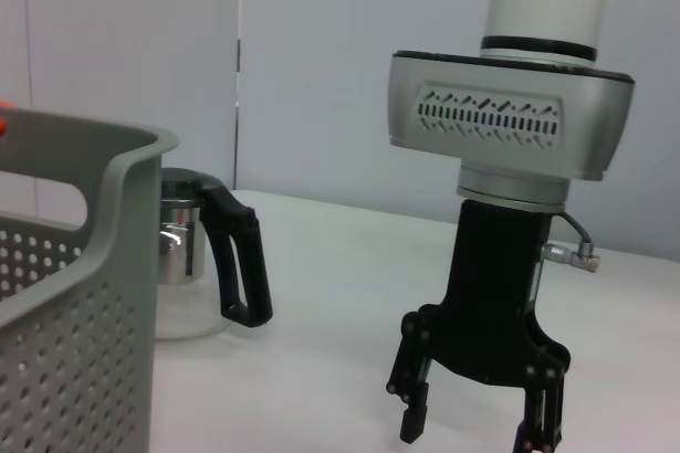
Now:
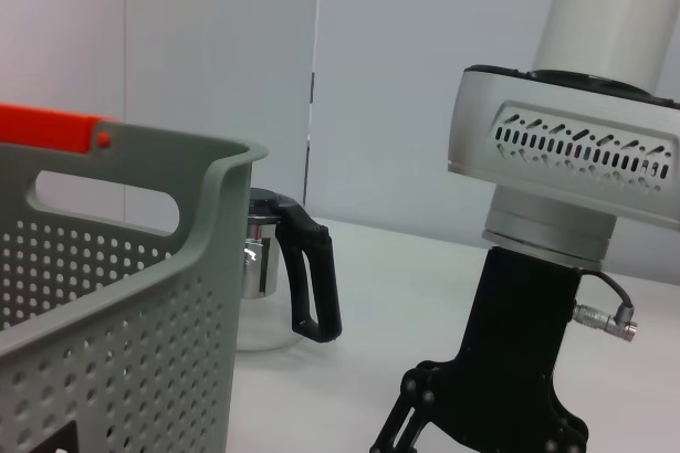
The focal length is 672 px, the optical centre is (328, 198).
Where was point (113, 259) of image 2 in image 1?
[17, 255]
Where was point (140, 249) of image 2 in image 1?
[47, 244]
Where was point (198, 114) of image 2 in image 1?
[114, 88]
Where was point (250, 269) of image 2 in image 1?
[175, 253]
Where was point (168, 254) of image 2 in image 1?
[77, 250]
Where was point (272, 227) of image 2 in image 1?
[196, 210]
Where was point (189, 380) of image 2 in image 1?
[100, 392]
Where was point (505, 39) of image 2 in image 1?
[433, 5]
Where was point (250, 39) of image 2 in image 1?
[168, 6]
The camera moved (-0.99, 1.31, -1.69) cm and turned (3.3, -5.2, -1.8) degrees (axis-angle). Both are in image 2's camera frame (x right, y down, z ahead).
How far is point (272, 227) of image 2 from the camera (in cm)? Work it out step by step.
In image 1: (196, 210)
Lens distortion: small
Without the rotation = (196, 210) rotated by (-3.3, 5.2, 1.8) degrees = (257, 245)
Disparity in y = 245 - 227 = 18 px
Pixels from centre = 245 - 198 = 47 px
Depth = (focal length · move down - pixels from centre · move ahead) / disparity = (672 · 1.31 - 47 · (-1.69)) / 18 = (880.32 - (-79.43)) / 18 = 959.75 / 18 = 53.3 cm
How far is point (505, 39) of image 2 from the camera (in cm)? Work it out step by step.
In image 1: (433, 5)
Lens distortion: small
Without the rotation = (433, 5) rotated by (-3.3, 5.2, 1.8) degrees = (500, 47)
Disparity in y = 47 - 39 = 8 px, too small to triangulate
Depth ≈ 83.4 cm
